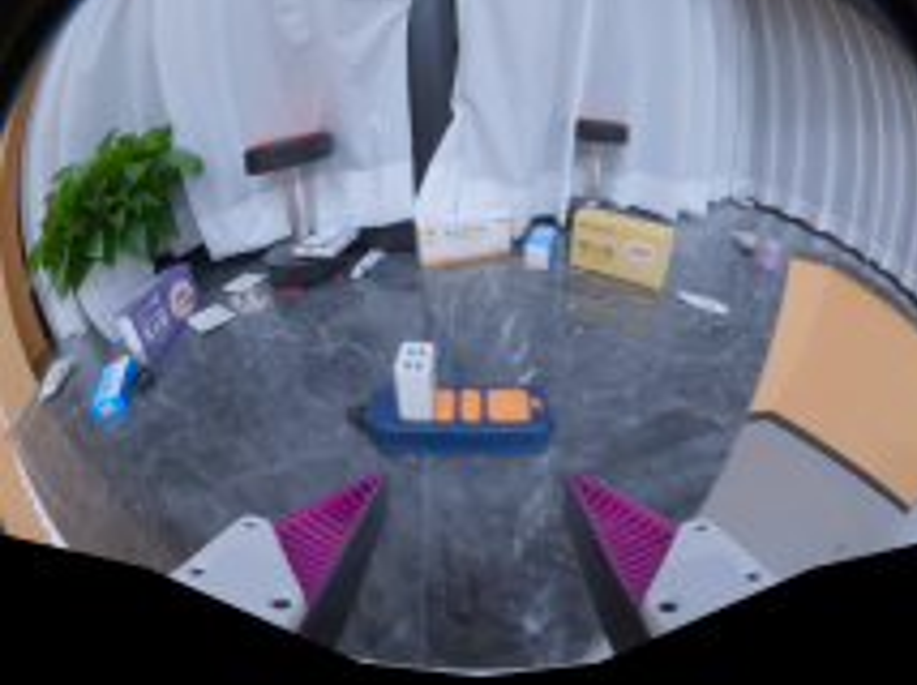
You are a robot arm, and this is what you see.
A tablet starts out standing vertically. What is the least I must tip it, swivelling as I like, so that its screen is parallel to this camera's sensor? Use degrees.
35
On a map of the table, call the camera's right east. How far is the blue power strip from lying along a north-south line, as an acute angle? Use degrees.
85
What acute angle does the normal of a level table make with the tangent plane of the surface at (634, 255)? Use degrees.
2
